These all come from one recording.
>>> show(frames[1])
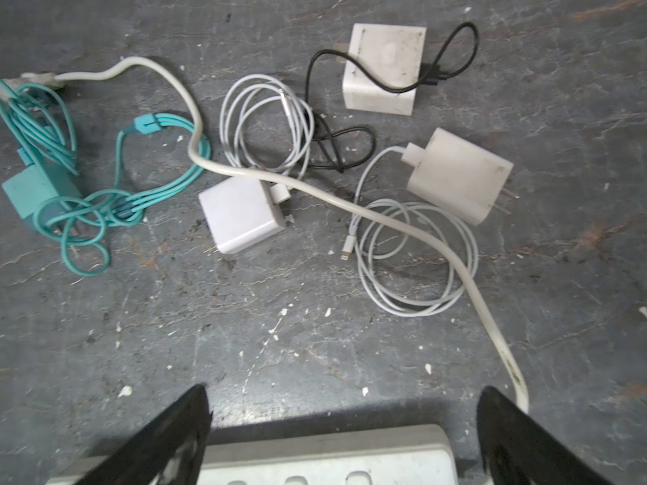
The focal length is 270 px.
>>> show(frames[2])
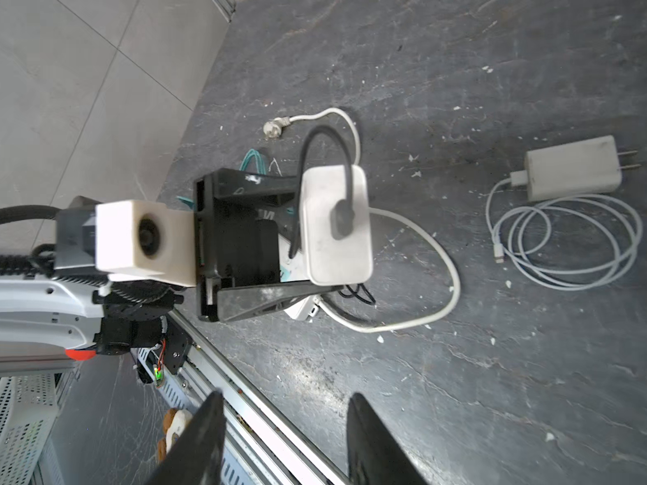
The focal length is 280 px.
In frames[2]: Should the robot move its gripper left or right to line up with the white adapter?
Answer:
Right.
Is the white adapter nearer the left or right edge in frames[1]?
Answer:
Right.
